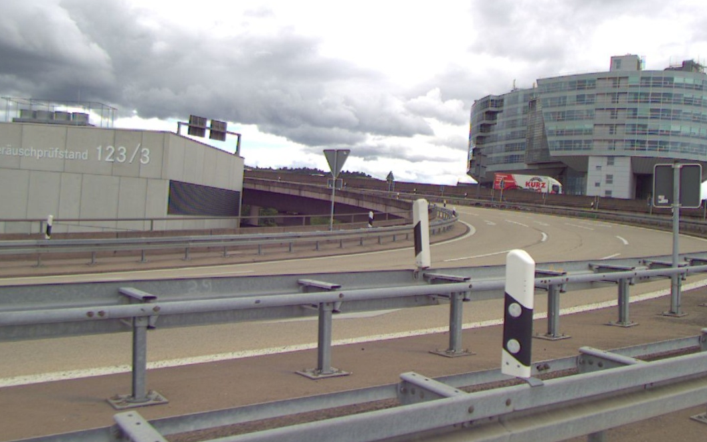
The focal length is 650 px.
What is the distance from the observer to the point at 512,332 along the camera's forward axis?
20.3 feet

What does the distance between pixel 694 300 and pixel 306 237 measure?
51.4ft

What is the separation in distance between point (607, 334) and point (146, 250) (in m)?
14.6

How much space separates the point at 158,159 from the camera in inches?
2163

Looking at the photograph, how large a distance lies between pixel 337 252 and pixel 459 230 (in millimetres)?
13278

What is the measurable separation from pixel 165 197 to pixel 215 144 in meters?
13.3

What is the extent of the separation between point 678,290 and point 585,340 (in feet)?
16.8

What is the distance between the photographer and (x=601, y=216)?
48.1 meters

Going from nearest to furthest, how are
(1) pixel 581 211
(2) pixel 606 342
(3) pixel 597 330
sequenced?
1. (2) pixel 606 342
2. (3) pixel 597 330
3. (1) pixel 581 211

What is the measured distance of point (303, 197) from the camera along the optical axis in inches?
3090

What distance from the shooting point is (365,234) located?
86.2 feet

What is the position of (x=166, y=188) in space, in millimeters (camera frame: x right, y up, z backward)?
(-16135, 2701, -55478)

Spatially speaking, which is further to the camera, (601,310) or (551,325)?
(601,310)

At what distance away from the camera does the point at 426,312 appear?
7.93 m

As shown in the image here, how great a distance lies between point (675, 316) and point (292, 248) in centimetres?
1433

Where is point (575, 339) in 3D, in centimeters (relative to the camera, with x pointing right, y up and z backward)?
(190, -98, -575)

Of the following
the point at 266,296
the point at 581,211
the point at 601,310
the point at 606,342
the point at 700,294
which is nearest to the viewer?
the point at 266,296

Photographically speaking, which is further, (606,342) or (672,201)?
(672,201)

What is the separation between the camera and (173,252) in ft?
59.3

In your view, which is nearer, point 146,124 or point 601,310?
point 601,310

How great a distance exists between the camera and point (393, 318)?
7.41 meters

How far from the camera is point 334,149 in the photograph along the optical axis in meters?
24.0

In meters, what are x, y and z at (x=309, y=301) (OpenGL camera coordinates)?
(-0.33, -0.56, -4.72)
